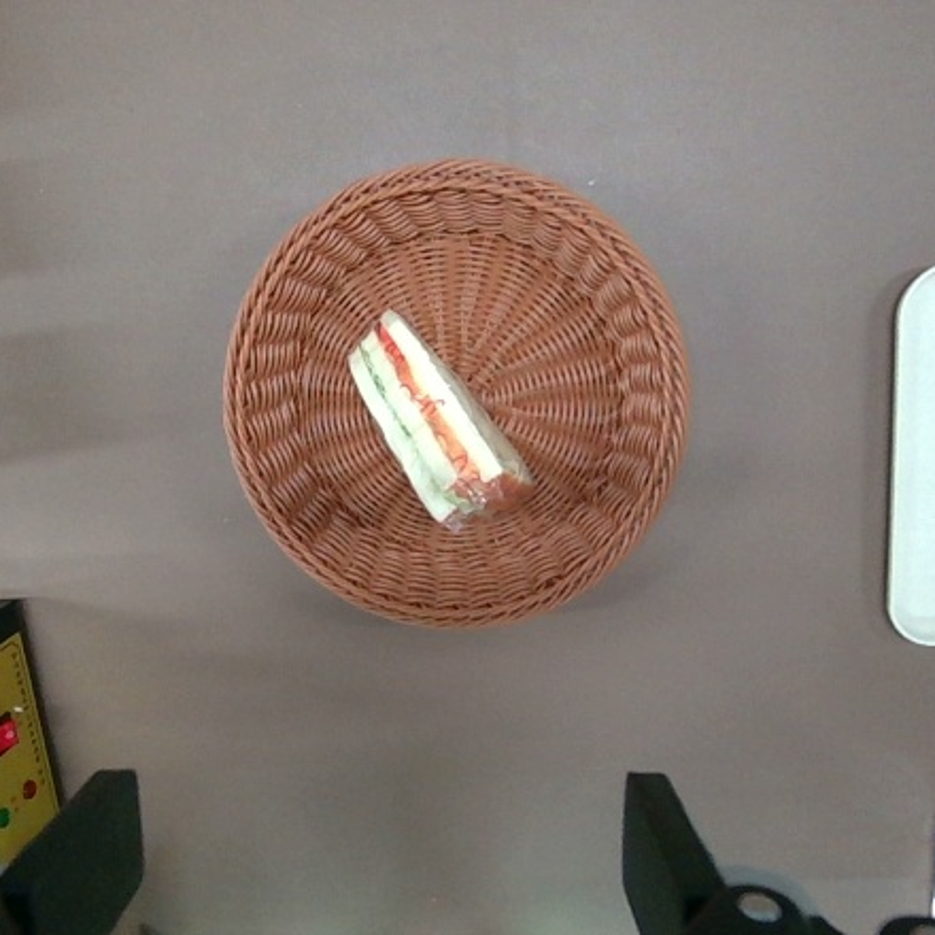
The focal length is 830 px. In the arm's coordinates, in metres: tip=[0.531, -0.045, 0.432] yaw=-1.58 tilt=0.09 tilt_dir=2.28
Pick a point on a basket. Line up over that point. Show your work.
Basket: pixel (513, 275)
Going straight down, the gripper lands at: (463, 492)
Error right in the image ≈ 0.028 m
Error up in the image ≈ 0.122 m
Image right, in the arm's axes = (cos(yaw), sin(yaw)) = (cos(-1.58), sin(-1.58)) = (-0.009, -1.000)
Image up, in the arm's axes = (-sin(yaw), cos(yaw)) = (1.000, -0.009)
Move = error right × image right + error up × image up = 0.028 × (-0.009, -1.000) + 0.122 × (1.000, -0.009) = (0.122, -0.029) m
Target = tip + move = (0.531, -0.045) + (0.122, -0.029) = (0.653, -0.074) m
Length of the move = √(0.122² + (-0.029)²) = 0.125 m
Lined up to begin with (within 0.02 m)? 0.125 ≥ 0.02, so no
